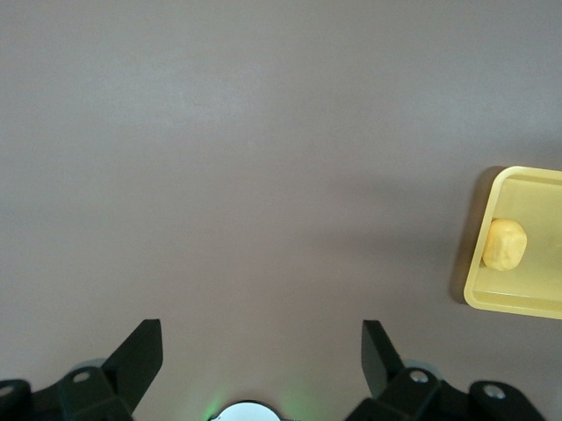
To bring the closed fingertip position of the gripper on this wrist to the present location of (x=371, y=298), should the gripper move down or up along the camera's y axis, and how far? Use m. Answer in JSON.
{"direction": "down", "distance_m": 0.099}

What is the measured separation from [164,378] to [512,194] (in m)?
0.763

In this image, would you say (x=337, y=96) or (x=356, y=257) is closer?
(x=337, y=96)

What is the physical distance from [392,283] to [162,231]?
0.441 meters

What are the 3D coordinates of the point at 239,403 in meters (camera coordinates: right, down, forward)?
(-0.092, 0.390, 0.697)

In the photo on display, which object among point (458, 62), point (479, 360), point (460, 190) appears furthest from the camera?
point (479, 360)

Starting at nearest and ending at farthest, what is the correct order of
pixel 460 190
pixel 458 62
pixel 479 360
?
pixel 458 62
pixel 460 190
pixel 479 360

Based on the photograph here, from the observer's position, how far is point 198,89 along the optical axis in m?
0.571

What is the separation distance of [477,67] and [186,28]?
0.478 metres

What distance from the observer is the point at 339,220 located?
0.615 metres

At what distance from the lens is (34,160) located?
60.9 cm

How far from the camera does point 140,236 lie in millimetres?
635

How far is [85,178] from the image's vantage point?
0.613 metres

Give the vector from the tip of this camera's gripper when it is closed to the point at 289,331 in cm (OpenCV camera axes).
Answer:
(2.1, 16.8, 50.4)

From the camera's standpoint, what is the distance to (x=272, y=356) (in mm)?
683

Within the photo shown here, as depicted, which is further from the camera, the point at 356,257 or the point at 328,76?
the point at 356,257

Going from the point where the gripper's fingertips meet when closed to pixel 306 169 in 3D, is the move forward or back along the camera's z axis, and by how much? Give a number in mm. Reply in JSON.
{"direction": "forward", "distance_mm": 432}

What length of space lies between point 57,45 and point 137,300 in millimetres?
472

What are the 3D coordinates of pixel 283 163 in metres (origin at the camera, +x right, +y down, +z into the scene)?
(-0.001, -0.088, 0.595)

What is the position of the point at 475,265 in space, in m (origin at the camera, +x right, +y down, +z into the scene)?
(0.345, 0.092, 0.608)

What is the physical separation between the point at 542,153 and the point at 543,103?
81 millimetres

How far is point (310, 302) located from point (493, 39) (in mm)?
542

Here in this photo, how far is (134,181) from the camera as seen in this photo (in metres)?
0.611

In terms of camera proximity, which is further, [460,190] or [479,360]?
[479,360]

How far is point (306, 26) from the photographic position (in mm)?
544

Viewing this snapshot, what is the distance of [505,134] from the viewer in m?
0.572

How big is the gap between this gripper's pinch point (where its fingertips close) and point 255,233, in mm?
464
